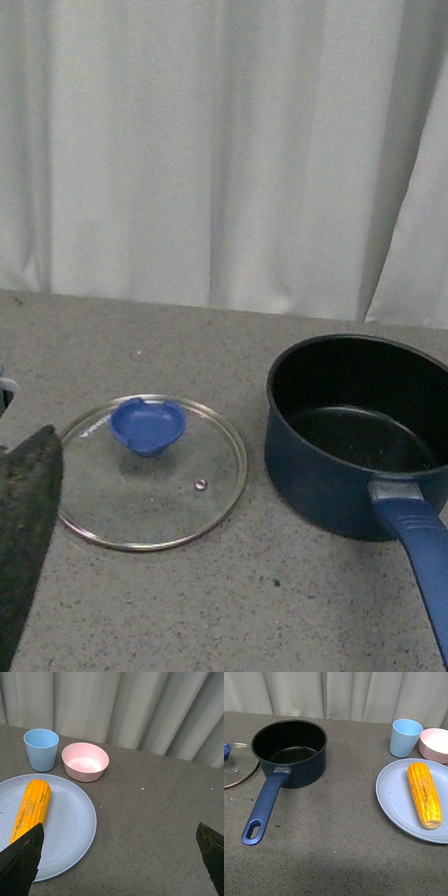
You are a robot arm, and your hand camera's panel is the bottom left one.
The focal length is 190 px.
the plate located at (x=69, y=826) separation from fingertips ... 11.1in
